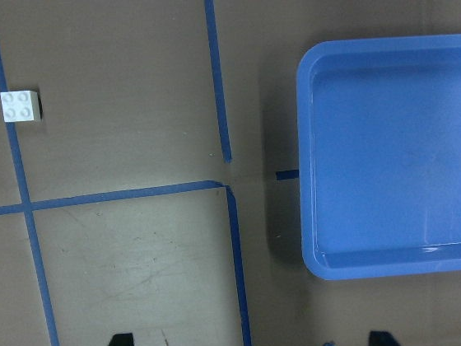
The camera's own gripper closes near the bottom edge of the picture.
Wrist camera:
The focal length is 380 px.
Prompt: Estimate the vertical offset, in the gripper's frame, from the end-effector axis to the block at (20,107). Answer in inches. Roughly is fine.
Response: up 5 in

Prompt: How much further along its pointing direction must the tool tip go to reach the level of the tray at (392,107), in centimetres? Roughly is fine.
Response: 30 cm

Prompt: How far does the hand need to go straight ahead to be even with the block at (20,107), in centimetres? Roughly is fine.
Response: 27 cm

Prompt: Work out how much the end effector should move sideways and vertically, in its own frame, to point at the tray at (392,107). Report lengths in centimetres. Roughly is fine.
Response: right 18 cm and up 13 cm

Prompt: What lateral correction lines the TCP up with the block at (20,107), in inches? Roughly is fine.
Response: left 9 in

